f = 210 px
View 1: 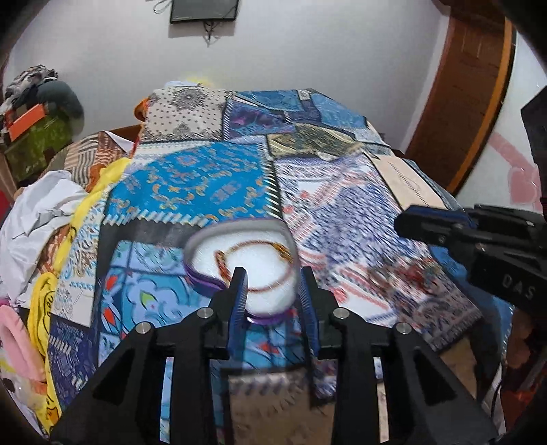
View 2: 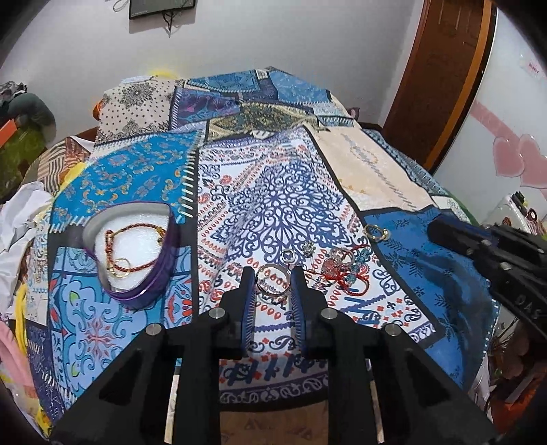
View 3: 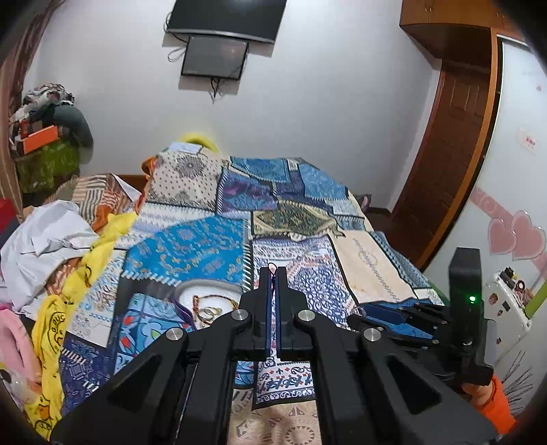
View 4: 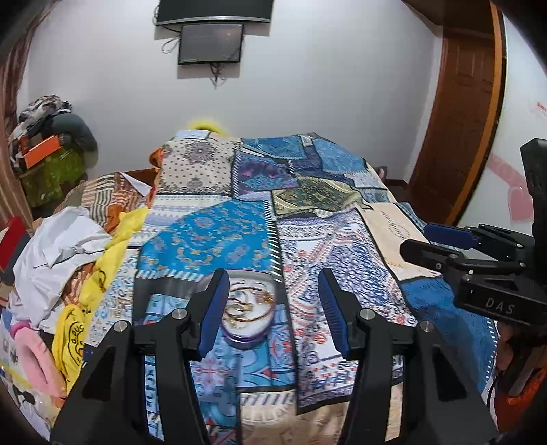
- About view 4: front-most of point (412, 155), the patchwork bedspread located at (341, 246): the patchwork bedspread located at (341, 246)
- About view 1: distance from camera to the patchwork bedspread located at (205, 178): 26.9 cm
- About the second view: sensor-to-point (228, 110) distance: 42.8 cm
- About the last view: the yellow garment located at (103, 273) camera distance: 30.4 cm
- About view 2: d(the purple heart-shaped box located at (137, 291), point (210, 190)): 14.6 cm
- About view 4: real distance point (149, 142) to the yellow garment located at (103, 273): 127.2 cm
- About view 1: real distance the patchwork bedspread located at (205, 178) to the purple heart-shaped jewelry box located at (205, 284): 16.3 cm
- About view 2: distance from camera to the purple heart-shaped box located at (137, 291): 12.8 cm
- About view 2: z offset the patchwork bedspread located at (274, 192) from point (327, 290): 5.8 cm
